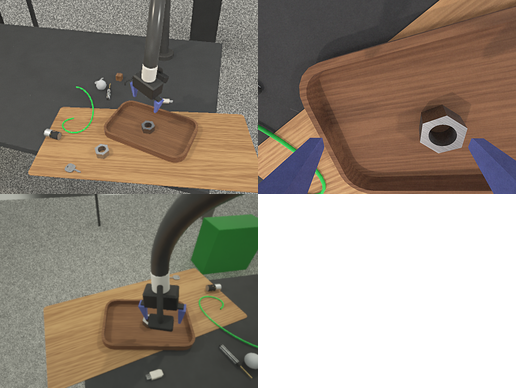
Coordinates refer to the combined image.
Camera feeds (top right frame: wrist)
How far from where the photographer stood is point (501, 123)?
14.2cm

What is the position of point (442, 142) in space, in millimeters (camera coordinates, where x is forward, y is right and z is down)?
(143, 55, 45)

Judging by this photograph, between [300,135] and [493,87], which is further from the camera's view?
[300,135]

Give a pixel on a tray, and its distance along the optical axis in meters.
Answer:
(413,82), 0.137 meters

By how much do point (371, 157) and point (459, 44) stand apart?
16.5 centimetres

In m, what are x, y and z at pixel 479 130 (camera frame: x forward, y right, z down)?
(0.149, 0.095, 0.035)

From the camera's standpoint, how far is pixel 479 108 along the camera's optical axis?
0.14 meters

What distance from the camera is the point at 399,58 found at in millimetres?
130

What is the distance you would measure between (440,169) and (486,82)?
0.12 metres

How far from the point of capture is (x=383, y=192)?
18.6 centimetres

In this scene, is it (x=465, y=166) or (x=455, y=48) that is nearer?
(x=455, y=48)

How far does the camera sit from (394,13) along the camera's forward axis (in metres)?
0.12

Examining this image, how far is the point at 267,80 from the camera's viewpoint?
0.17m

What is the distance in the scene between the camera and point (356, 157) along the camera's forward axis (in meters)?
0.19

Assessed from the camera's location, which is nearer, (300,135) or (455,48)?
(455,48)

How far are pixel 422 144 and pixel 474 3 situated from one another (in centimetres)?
14.2

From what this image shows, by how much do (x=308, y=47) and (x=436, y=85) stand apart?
13.6 centimetres

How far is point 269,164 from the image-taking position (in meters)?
0.24

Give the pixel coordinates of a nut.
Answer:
[444, 137]
